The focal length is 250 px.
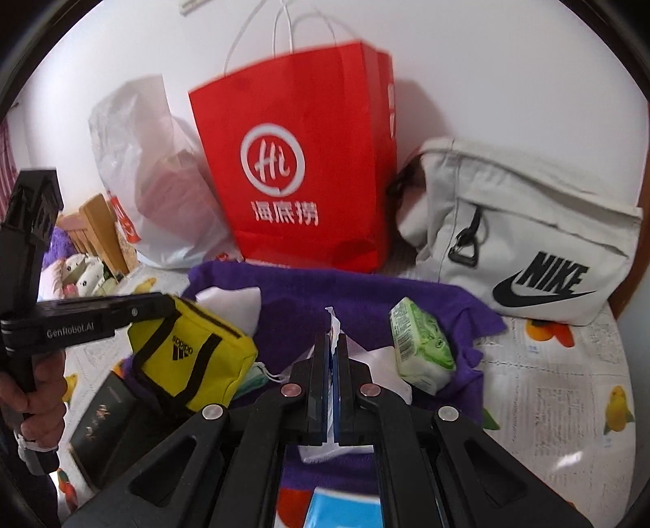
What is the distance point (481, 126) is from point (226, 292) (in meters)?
0.38

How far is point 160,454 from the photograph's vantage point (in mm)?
40

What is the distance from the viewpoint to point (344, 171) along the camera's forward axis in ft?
0.76

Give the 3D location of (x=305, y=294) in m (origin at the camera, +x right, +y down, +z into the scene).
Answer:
(-0.029, 0.022, 0.295)

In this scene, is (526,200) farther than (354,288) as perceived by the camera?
No

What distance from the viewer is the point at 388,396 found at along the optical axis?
0.07m

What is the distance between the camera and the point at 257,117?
0.22m

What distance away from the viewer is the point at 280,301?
0.977 ft

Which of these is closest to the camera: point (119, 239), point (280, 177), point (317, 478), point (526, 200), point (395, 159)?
point (317, 478)

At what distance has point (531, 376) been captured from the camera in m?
0.18

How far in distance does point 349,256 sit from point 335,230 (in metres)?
0.04

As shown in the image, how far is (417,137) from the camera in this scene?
28.9 centimetres

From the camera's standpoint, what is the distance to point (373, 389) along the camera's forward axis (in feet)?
0.25

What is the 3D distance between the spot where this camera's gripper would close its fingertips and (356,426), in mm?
65

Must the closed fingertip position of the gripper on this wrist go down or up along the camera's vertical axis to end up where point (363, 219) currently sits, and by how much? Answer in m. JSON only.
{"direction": "up", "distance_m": 0.097}

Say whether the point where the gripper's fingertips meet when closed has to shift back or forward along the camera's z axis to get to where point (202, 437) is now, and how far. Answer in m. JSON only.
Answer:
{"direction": "back", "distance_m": 0.080}

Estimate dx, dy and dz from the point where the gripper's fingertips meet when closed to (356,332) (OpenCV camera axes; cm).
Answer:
(2.6, 2.2, 12.7)

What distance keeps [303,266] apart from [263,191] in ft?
0.37

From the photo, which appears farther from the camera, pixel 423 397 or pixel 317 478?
pixel 423 397

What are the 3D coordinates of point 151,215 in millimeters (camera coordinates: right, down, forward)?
(-255, -87, 283)

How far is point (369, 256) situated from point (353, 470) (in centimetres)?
22.6

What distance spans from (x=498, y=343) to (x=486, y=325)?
30 mm

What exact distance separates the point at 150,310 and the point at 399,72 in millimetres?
377

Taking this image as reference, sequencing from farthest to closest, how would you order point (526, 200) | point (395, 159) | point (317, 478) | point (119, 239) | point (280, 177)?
point (119, 239) > point (395, 159) > point (280, 177) > point (526, 200) > point (317, 478)

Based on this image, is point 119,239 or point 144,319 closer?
point 144,319

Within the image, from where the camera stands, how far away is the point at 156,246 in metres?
0.33

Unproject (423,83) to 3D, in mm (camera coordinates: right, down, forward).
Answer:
(121, -250, 237)
